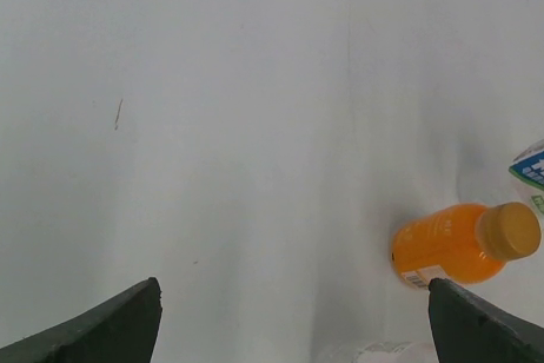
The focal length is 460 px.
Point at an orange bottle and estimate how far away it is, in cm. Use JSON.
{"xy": [465, 241], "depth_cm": 33.9}
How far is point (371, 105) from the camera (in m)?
0.447
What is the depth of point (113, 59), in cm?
35.3
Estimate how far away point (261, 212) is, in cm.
37.3
